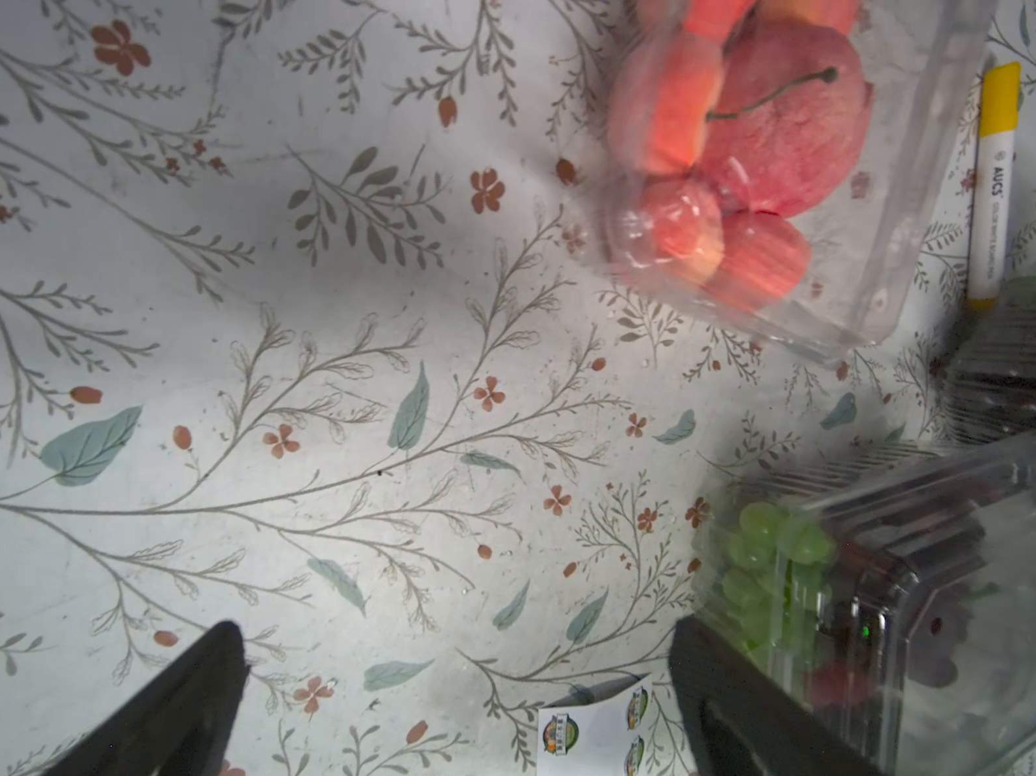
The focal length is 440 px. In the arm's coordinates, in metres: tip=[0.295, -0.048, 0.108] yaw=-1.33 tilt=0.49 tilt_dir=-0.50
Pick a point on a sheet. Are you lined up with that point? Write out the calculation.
Sheet: pixel (593, 737)
Spot straight below the gripper: (376, 495)
Offset right in the picture ≈ 0.115 m
Offset up in the picture ≈ -0.140 m
Picture right, in the arm's axes = (cos(yaw), sin(yaw)) = (cos(-1.33), sin(-1.33)) = (0.238, -0.971)
Picture up, in the arm's axes = (-sin(yaw), cos(yaw)) = (0.971, 0.238)
Move = offset right × picture right + offset up × picture up = 0.115 × (0.238, -0.971) + (-0.140) × (0.971, 0.238) = (-0.109, -0.145) m
Goal = tip + move = (0.295, -0.048) + (-0.109, -0.145) = (0.186, -0.193) m
Distance to move = √((-0.109)² + (-0.145)²) = 0.181 m
Lined up (within 0.02 m)? 0.181 ≥ 0.02, so no
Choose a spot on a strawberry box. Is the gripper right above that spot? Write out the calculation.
Strawberry box: pixel (779, 171)
Spot straight below the gripper: (376, 495)
Offset right in the picture ≈ 0.148 m
Offset up in the picture ≈ 0.121 m
Picture right, in the arm's axes = (cos(yaw), sin(yaw)) = (cos(-1.33), sin(-1.33)) = (0.238, -0.971)
Picture up, in the arm's axes = (-sin(yaw), cos(yaw)) = (0.971, 0.238)
Move = offset right × picture right + offset up × picture up = 0.148 × (0.238, -0.971) + 0.121 × (0.971, 0.238) = (0.153, -0.115) m
Goal = tip + move = (0.295, -0.048) + (0.153, -0.115) = (0.448, -0.163) m
Distance to move = √(0.153² + (-0.115)²) = 0.191 m
Lined up (within 0.02 m)? 0.191 ≥ 0.02, so no
